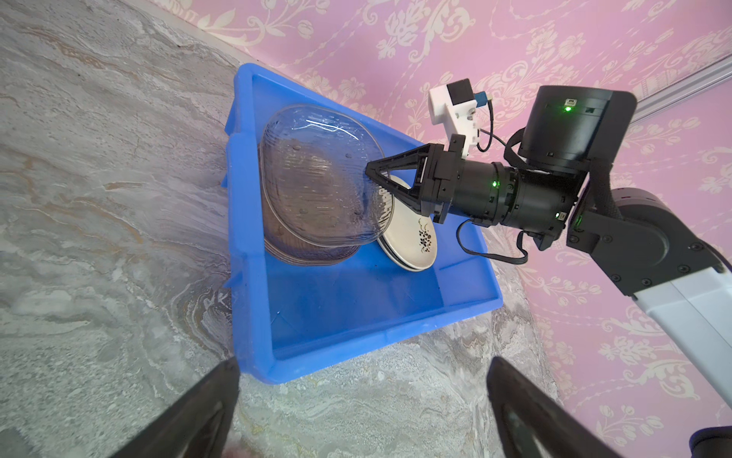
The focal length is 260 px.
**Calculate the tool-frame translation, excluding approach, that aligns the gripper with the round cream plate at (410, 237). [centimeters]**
right by 8.2cm, then down by 11.9cm

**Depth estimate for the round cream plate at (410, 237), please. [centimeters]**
approximately 42.3cm

